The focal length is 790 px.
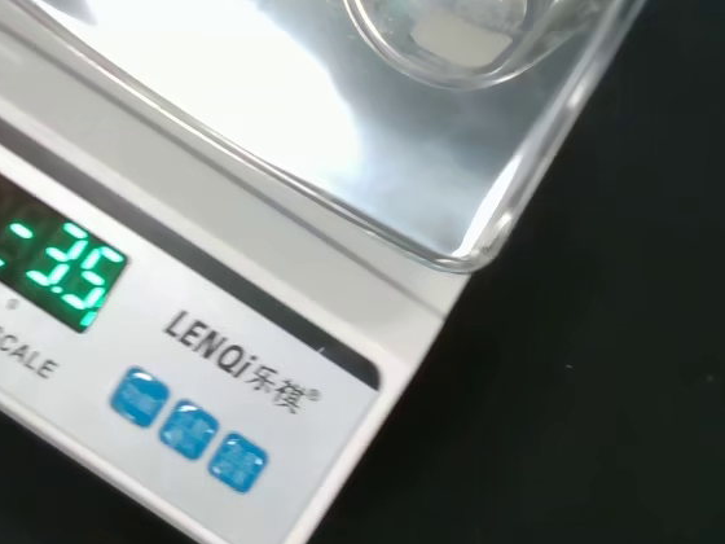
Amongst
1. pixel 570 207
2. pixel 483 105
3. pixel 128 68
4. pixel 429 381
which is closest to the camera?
pixel 128 68

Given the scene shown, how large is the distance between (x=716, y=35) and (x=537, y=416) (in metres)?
0.206

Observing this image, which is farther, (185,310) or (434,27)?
(434,27)

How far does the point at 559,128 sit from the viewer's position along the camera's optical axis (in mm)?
235

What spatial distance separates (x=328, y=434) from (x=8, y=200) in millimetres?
113

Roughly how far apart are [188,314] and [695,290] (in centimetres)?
20.3

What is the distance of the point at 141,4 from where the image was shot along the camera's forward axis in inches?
9.09

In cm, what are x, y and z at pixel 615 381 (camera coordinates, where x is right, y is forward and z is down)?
(9.4, 29.4, 4.1)

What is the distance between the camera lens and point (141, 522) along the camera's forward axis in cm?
24.3

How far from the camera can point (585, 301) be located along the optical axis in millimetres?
303

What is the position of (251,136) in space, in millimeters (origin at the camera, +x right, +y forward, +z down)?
(-31, 218, -37)

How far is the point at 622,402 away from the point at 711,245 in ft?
0.268

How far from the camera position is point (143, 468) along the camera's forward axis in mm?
224

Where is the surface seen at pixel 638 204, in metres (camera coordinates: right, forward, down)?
(0.113, 0.324, -0.028)

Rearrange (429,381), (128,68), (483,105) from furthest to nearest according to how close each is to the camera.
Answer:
(429,381)
(483,105)
(128,68)

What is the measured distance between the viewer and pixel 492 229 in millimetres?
217

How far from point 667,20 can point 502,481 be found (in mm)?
226

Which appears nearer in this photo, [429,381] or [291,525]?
[291,525]

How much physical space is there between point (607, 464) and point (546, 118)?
0.417 ft

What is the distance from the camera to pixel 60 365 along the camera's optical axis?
0.226m

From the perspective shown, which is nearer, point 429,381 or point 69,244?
point 69,244

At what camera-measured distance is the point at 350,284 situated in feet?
0.746

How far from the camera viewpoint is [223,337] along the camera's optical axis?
223mm
